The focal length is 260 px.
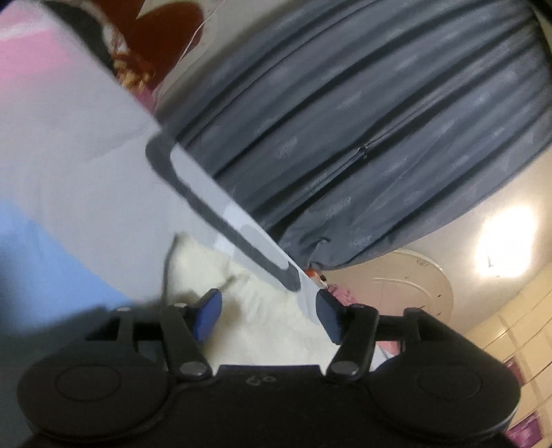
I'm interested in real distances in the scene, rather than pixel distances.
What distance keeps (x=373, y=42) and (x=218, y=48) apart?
0.638 m

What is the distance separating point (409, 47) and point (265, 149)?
0.816 metres

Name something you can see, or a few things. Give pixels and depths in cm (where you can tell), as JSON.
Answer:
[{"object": "pleated grey curtain", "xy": [362, 121], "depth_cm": 100.3}, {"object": "dark grey band", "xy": [209, 213]}, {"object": "cream fluffy small cloth", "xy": [276, 334], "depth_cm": 21.3}]

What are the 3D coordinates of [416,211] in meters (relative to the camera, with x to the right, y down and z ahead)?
(0.777, -0.123, 1.198)

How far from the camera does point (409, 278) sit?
4.964 feet

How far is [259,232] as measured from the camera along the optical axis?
1.039ft

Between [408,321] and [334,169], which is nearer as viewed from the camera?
[408,321]

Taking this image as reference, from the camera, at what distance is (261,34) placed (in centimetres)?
77.0

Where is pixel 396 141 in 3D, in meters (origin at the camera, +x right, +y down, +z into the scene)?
(0.579, -0.428, 1.018)

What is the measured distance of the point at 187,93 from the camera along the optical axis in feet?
2.971

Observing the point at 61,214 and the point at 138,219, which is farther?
the point at 138,219

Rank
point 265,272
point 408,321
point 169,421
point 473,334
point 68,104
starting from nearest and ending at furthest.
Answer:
point 169,421
point 408,321
point 68,104
point 265,272
point 473,334

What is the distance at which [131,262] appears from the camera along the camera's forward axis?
5.28 inches

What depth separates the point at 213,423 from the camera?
0.042 m

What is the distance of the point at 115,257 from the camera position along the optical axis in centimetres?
12.6

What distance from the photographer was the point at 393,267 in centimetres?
145.3

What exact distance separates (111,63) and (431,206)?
1.485 meters

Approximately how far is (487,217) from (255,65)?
5.626 feet
